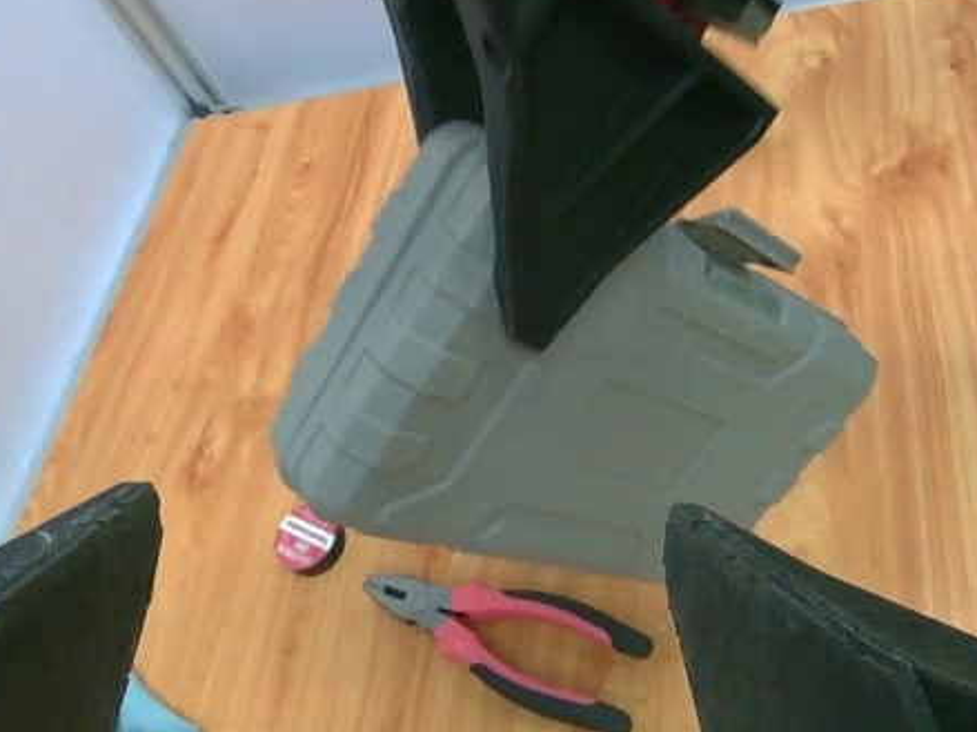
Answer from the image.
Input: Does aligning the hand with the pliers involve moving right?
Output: Yes
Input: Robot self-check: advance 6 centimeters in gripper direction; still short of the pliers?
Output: Yes
